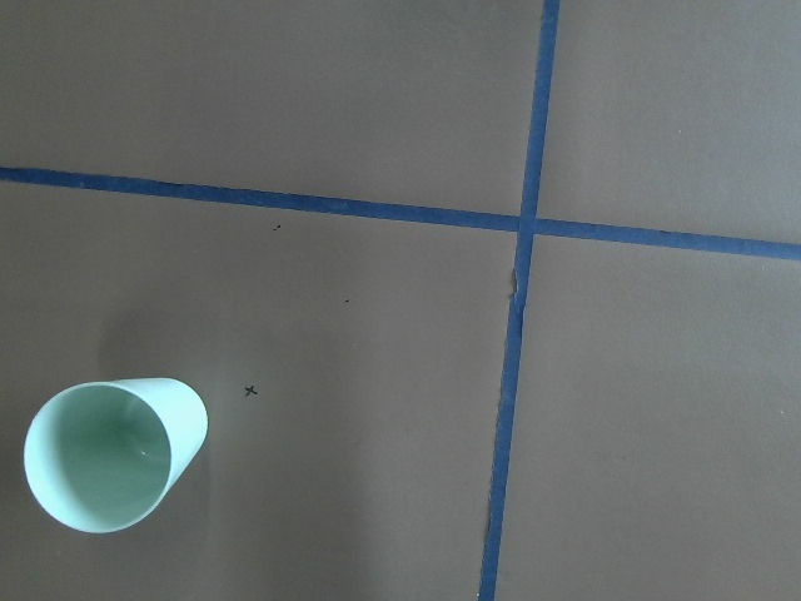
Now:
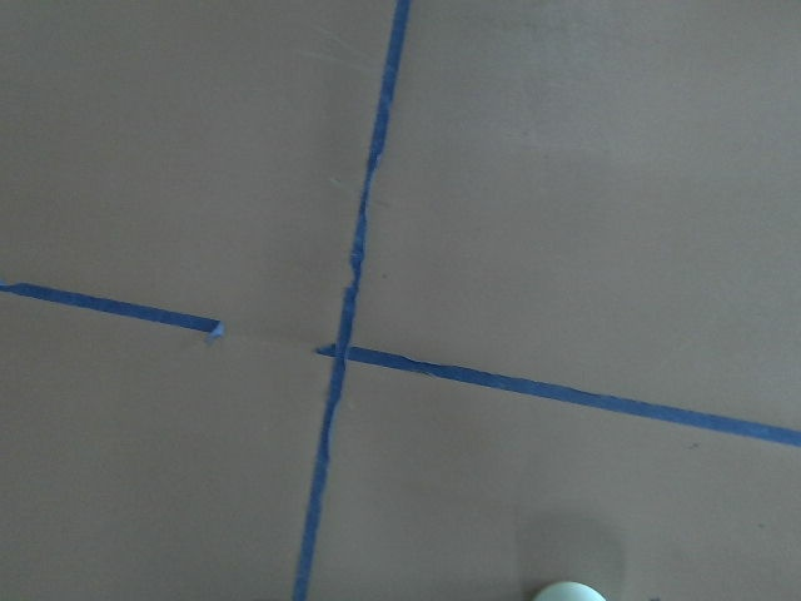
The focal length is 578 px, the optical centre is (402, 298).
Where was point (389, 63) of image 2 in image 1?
out of view
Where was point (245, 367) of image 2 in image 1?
out of view
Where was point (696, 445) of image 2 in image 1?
[281, 227]
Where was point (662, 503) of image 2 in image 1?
[252, 291]
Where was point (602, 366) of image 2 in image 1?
[182, 154]
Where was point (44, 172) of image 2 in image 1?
out of view
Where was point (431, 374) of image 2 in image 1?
[6, 179]
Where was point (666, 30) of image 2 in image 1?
out of view
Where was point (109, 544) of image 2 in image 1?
out of view
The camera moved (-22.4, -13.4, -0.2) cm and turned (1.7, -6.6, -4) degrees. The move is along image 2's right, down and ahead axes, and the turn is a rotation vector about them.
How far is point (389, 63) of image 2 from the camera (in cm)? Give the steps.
Match in image 1: out of view, so can't triangulate
Depth ≈ 40.9 cm
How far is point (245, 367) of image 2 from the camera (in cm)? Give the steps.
Match in image 1: out of view, so can't triangulate
Depth ≈ 41.8 cm
